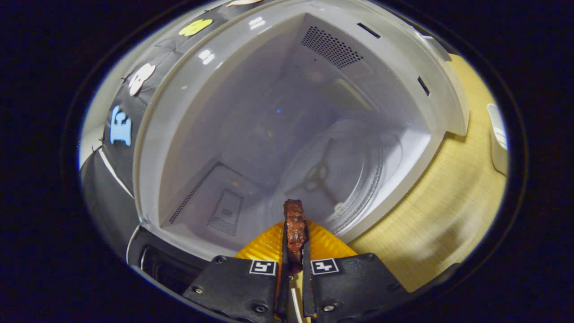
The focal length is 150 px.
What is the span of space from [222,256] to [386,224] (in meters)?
0.177

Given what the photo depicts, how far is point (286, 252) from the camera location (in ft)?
0.255

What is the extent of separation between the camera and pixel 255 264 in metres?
0.060

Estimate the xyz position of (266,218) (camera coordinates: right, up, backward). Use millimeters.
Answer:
(-38, -98, -218)

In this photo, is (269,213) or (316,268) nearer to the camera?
(316,268)

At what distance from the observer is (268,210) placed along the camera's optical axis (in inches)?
9.54

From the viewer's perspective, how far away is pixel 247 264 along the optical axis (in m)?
0.058

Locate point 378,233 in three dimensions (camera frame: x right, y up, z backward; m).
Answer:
(0.110, -0.096, -0.135)

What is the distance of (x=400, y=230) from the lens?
112 mm

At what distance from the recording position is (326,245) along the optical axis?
3.30 inches

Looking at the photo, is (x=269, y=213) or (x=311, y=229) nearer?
(x=311, y=229)

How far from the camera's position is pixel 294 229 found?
0.323ft

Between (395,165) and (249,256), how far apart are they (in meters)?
0.170

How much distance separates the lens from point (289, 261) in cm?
7.5

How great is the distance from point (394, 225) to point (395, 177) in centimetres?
6.8

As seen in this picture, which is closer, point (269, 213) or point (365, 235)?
point (365, 235)

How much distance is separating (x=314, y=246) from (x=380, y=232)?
11.2 centimetres
